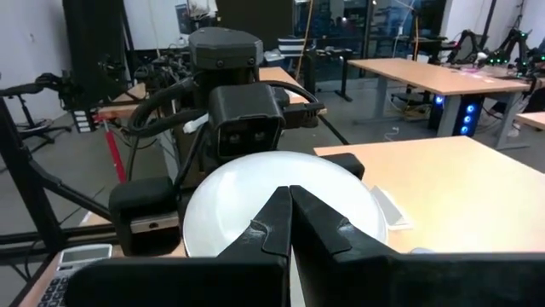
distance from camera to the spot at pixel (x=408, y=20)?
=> Approximately 3.985 meters
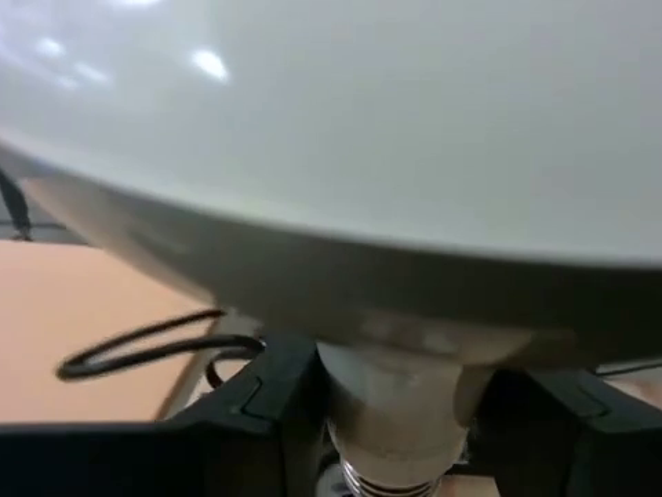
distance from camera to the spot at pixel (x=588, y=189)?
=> Approximately 0.045 meters
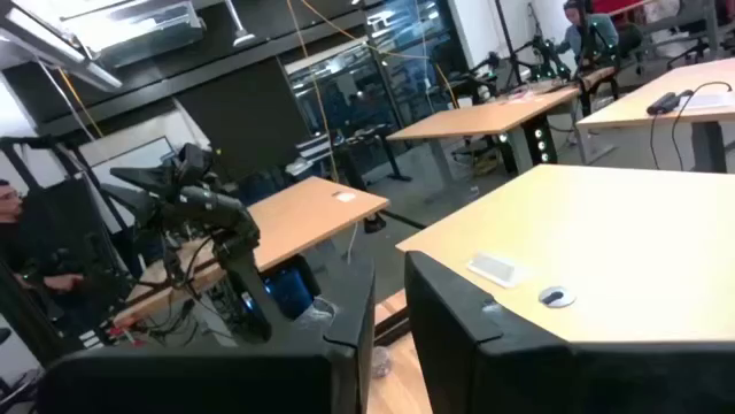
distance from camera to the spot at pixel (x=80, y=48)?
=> Approximately 3.331 meters
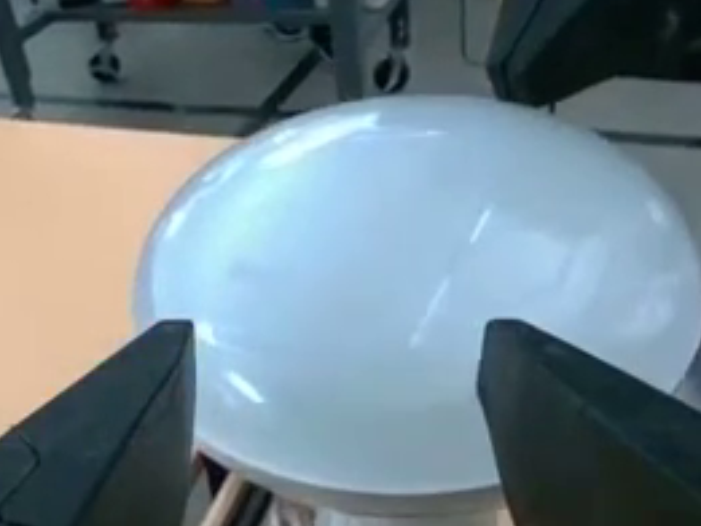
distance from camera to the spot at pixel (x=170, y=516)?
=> Approximately 0.090 meters
